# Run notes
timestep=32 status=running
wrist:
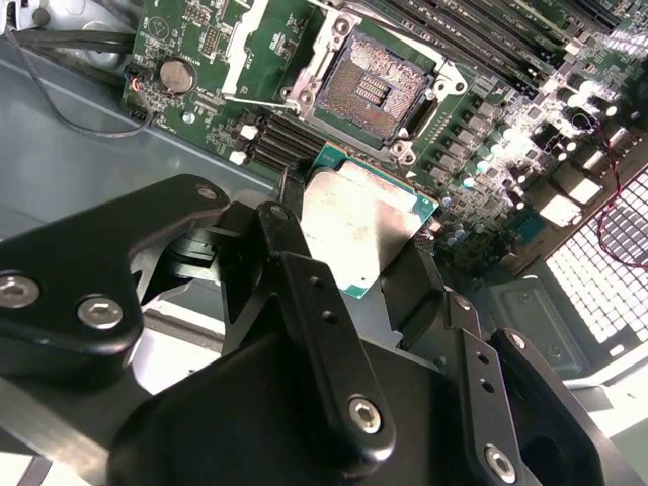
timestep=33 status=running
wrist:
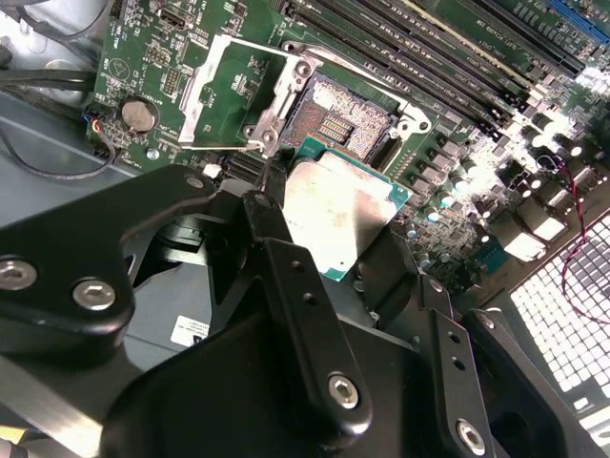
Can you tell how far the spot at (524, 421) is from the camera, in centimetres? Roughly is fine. 9
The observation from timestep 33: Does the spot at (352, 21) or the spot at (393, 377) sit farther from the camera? spot at (352, 21)
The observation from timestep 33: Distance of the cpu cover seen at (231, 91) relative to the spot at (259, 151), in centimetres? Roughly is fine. 4
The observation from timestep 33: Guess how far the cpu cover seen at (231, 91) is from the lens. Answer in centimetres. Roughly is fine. 23
